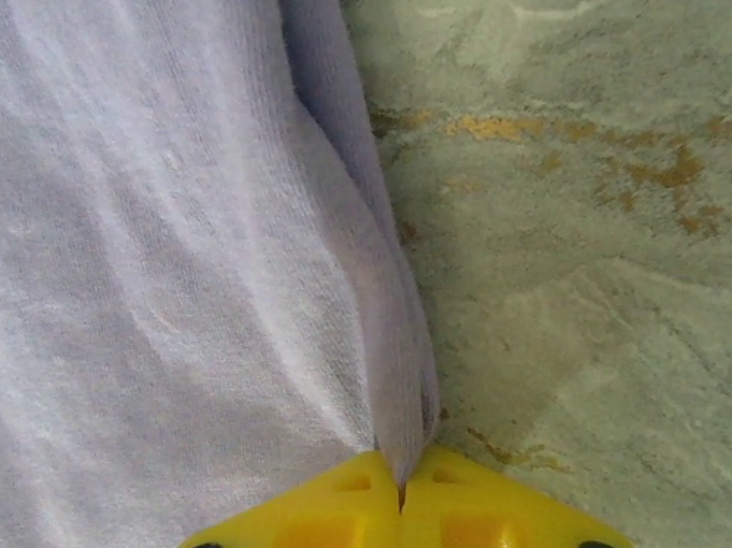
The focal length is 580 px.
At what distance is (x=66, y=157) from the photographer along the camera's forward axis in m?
0.11

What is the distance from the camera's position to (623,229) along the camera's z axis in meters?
0.07

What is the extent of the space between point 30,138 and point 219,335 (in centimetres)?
5.0

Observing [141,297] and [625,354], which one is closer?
[625,354]

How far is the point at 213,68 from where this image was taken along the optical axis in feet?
0.27

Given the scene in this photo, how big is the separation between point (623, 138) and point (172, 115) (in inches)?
2.64

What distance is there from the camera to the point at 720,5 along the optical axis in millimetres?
58

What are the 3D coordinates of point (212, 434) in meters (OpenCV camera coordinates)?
(-0.030, 0.032, 0.116)

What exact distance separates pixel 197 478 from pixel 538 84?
10.2cm

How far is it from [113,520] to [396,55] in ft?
0.41

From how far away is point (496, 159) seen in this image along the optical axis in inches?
2.92

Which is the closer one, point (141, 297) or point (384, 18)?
point (384, 18)

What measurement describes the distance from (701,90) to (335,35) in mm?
45

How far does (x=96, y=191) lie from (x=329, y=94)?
0.05 meters

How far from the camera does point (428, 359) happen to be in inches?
3.44

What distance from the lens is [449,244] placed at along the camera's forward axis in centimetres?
8.1

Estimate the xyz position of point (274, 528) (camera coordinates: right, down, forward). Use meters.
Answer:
(-0.011, 0.030, 0.069)

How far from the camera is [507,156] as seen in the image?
0.07 meters

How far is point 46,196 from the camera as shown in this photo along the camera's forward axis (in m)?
0.11

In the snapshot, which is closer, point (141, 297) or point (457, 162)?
point (457, 162)

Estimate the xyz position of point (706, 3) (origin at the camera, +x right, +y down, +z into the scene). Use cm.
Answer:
(3.7, -2.9, 5.9)
